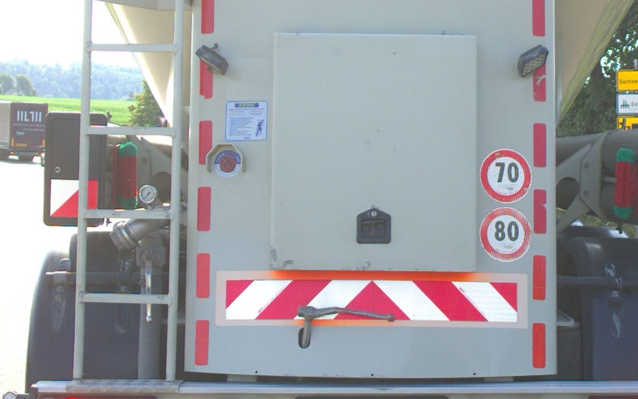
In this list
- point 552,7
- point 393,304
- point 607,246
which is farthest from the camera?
point 607,246

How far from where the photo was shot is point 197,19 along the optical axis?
6199mm

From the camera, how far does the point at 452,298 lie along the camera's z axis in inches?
230

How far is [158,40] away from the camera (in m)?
6.96

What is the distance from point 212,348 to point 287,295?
0.33 m

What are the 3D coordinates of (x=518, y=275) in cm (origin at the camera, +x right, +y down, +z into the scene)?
(72, 27, 594)

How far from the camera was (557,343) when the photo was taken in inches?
233

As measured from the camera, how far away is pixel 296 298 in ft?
19.2

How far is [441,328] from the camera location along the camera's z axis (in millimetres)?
5825

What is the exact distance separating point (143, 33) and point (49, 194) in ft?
4.00

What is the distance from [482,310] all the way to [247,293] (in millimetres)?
834

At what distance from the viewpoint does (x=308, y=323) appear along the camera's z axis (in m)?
5.87

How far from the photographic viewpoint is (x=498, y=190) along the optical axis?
19.4 feet

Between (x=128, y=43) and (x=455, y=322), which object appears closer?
(x=455, y=322)

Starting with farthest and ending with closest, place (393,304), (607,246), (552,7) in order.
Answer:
1. (607,246)
2. (552,7)
3. (393,304)

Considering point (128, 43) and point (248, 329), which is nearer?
point (248, 329)

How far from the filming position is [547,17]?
239 inches

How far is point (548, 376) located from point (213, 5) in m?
1.82

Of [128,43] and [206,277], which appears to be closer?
[206,277]

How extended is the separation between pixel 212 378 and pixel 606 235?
2745mm

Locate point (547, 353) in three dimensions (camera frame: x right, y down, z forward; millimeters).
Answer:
(817, 544, 5890)

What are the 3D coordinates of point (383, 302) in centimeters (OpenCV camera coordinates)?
(23, 36, 587)

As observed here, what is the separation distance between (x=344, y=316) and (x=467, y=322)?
0.44 meters
